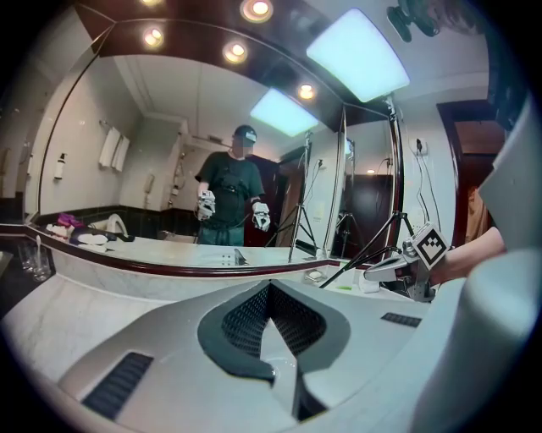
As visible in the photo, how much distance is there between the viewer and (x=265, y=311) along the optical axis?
95 mm

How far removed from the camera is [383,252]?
39.1 centimetres

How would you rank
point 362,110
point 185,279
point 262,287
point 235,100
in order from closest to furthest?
point 262,287
point 185,279
point 362,110
point 235,100

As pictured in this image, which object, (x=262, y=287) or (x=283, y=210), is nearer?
(x=262, y=287)

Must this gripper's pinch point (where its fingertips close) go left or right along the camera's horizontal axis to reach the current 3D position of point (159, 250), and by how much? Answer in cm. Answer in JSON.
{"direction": "left", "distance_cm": 67.0}

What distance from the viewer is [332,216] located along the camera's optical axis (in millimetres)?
991

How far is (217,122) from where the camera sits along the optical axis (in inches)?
56.06

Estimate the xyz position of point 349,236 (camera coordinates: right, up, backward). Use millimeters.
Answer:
(608, -159, -871)

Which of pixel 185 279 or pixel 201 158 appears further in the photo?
pixel 201 158

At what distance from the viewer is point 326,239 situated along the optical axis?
3.282 ft

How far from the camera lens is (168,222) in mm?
1712

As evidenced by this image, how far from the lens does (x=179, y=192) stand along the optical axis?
5.950 feet

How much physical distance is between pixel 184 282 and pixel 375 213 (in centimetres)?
112.6

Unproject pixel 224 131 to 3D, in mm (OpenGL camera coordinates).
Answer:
(-648, 1232, -1617)

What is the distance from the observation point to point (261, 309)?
0.298 ft

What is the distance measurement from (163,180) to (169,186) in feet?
0.976

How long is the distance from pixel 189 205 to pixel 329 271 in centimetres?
217.4

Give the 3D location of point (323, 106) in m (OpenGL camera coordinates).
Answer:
(0.433, 0.862, -0.784)

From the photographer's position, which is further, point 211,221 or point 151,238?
point 151,238

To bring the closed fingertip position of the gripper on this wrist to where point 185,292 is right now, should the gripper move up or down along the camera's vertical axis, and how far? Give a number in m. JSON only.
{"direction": "down", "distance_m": 0.186}

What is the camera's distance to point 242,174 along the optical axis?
971mm

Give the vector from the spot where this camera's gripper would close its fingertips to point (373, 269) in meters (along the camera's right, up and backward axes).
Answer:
(0.233, -0.071, -0.122)

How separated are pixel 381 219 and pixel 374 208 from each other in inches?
3.63

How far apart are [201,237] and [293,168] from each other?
5.069ft

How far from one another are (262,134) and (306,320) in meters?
2.002

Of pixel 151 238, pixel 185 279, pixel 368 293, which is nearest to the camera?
pixel 185 279

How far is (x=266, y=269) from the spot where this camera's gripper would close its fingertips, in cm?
37.2
